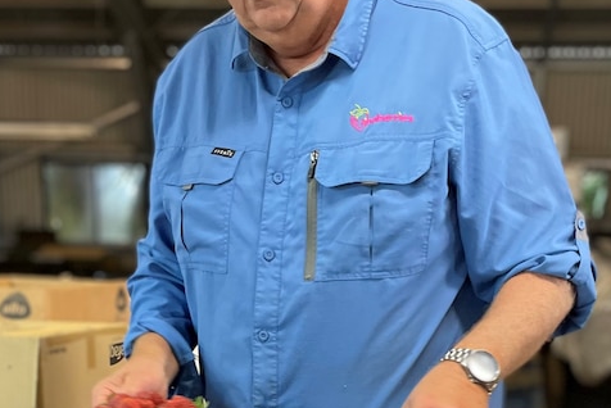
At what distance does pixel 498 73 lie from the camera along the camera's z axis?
0.95 m

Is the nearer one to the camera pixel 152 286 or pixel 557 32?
pixel 152 286

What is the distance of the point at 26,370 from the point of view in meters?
1.45

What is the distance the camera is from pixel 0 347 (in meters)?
1.45

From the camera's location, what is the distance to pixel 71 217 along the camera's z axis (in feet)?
24.5

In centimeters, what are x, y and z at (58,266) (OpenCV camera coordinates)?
(-210, 52, 598)

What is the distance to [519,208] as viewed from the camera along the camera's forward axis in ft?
3.03

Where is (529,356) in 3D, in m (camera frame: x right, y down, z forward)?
(0.30, 0.20, 0.92)

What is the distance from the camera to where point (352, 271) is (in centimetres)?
95

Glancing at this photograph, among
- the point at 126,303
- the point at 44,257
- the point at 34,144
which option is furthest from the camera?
the point at 34,144

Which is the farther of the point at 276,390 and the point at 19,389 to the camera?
the point at 19,389

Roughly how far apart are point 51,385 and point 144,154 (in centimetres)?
572

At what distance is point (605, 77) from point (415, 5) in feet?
21.2

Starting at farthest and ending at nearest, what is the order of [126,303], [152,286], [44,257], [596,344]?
[44,257], [596,344], [126,303], [152,286]

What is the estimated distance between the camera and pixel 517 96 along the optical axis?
95 centimetres

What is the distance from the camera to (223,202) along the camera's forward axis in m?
1.03

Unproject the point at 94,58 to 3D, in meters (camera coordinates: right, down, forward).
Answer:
(-2.28, -1.58, 7.37)

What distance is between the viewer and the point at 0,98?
7.68 metres

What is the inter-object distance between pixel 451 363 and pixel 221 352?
362mm

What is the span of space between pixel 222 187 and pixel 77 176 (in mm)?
6675

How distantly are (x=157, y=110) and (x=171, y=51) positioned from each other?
6207 millimetres

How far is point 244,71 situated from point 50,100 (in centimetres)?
710

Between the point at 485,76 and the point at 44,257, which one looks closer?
the point at 485,76
